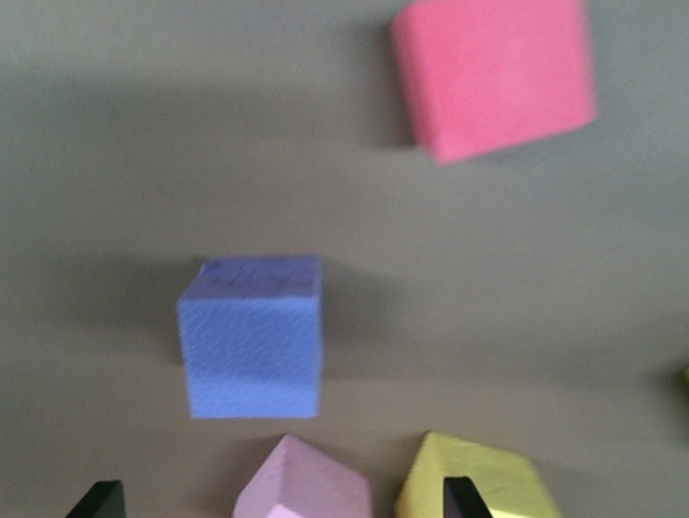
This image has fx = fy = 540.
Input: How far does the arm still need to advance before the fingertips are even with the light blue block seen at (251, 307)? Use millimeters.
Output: Something like 69 mm.
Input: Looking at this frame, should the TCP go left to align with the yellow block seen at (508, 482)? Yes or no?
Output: no
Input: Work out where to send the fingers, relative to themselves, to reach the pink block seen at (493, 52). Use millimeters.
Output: Move the gripper 74 mm right, 141 mm up and 47 mm forward.
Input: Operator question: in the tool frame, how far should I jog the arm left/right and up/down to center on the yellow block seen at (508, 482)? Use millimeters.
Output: To line the gripper up with the yellow block seen at (508, 482) in its own frame, it should move 116 mm right and 63 mm down.
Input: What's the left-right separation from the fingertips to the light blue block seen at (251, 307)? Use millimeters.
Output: Maybe 18 mm left.
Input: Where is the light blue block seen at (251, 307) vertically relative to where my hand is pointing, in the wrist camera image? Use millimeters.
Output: 44 mm up.
